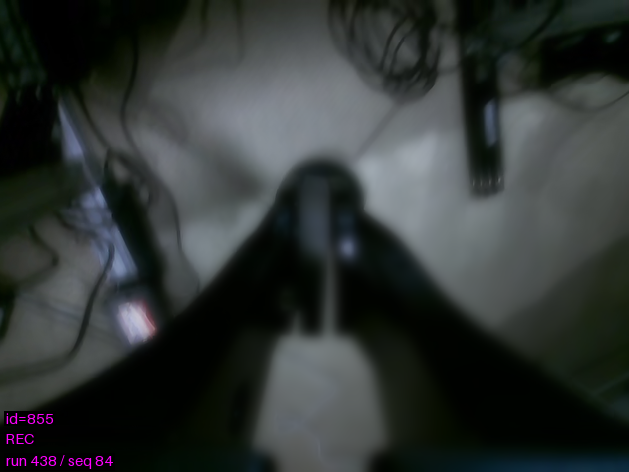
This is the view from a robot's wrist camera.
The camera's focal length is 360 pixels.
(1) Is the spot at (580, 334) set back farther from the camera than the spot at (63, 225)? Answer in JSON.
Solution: {"result": true}
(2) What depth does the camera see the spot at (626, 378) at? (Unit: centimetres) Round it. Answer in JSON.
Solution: {"result_cm": 152}
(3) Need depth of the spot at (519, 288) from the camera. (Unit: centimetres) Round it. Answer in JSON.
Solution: {"result_cm": 115}
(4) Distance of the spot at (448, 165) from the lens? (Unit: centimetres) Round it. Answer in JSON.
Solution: {"result_cm": 93}
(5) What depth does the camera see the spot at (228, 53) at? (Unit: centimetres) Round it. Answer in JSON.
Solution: {"result_cm": 71}
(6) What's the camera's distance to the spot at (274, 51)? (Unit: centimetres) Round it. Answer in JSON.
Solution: {"result_cm": 74}
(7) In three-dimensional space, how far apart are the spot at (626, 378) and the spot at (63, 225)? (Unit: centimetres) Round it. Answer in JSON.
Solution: {"result_cm": 212}
